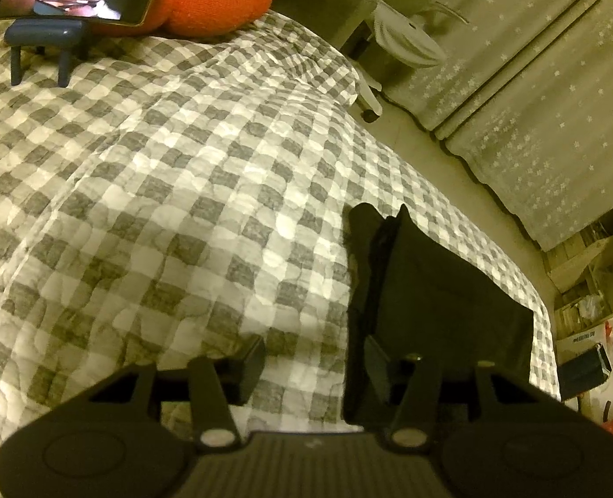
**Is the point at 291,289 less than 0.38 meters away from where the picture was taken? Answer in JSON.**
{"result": true}

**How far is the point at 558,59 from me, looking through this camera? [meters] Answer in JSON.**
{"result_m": 1.117}

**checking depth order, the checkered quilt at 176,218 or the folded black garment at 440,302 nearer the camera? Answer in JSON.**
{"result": "checkered quilt"}

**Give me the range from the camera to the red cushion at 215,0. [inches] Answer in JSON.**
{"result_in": 10.7}

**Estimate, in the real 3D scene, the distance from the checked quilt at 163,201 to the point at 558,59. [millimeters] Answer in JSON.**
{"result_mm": 1954}

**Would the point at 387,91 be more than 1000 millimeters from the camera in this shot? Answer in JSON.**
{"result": true}

